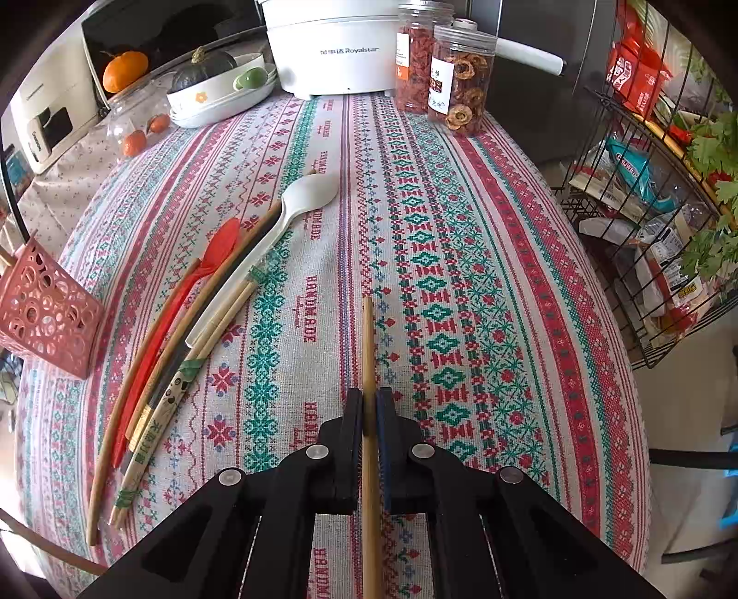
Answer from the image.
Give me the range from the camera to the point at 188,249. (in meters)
0.175 meters
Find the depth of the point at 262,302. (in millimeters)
152 millimeters
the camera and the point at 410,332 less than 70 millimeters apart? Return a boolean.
false
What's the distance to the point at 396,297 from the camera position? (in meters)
0.151 meters
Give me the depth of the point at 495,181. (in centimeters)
19.4 centimeters
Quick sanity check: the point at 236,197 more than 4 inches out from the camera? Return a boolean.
true
